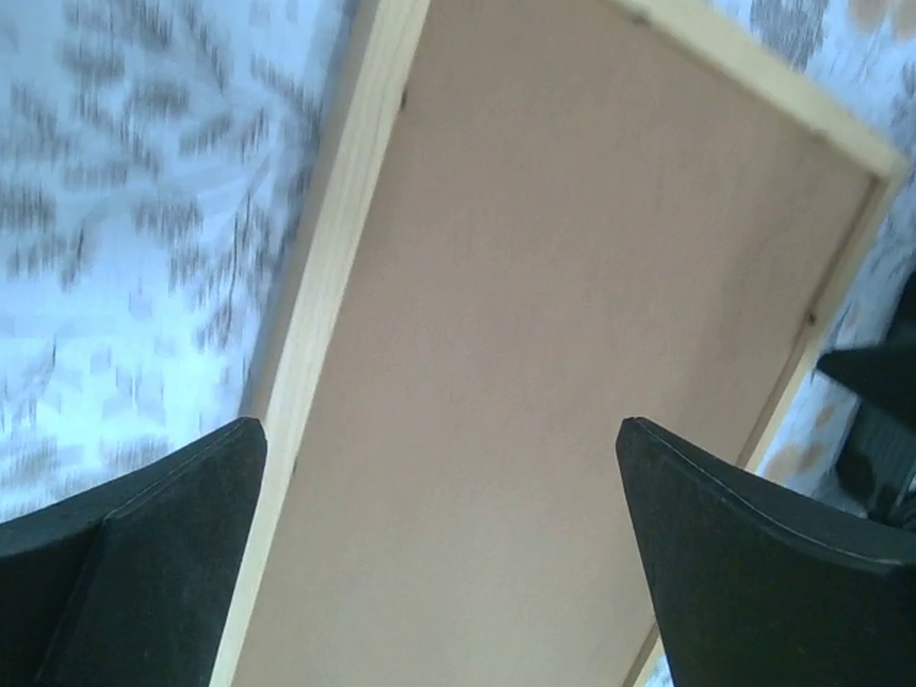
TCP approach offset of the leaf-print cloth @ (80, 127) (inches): 2.6
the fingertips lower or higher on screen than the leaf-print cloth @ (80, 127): lower
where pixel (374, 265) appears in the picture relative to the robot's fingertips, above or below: above
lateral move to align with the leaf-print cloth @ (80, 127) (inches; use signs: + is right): -3.8
